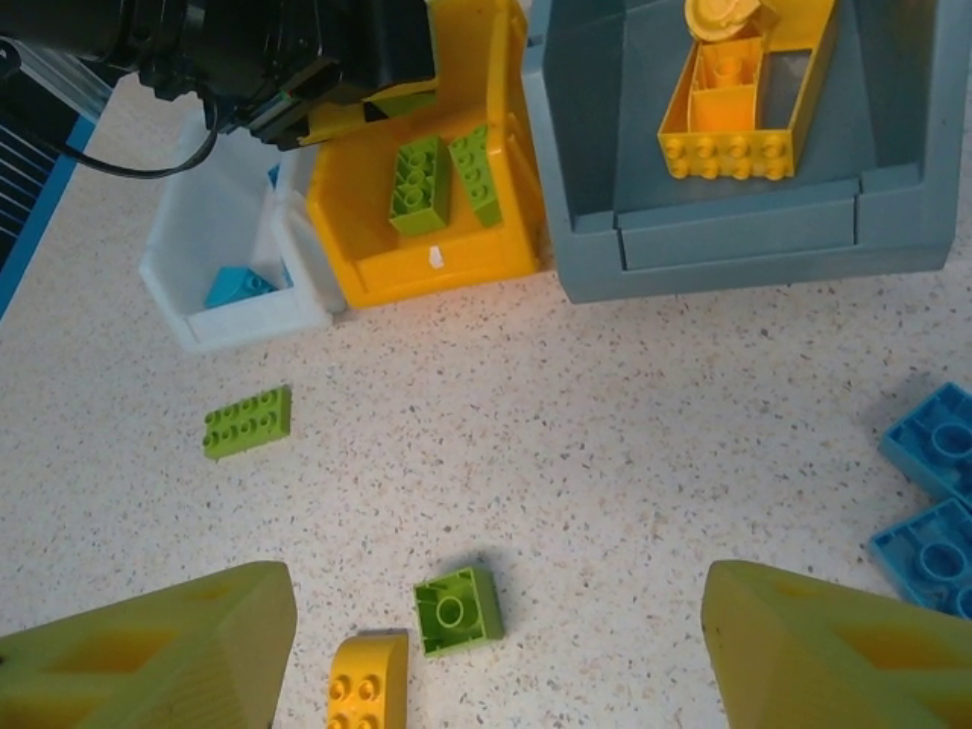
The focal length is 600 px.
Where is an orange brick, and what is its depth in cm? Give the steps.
Location: (368, 687)
Edges: (330, 679), (406, 679)
Size in pixels = 406 - 330 = 76 px
Actual size ≈ 3.5 cm
Distance from the camera = focal length × actual size / size in pixels = 600 × 3.5 / 76 = 27.6 cm
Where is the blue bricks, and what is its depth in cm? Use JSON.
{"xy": [934, 441], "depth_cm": 21.4}
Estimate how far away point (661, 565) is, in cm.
25.6
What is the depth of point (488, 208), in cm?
35.7
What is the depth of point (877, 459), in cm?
23.8
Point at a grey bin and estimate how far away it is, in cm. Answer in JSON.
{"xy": [729, 243], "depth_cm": 24.8}
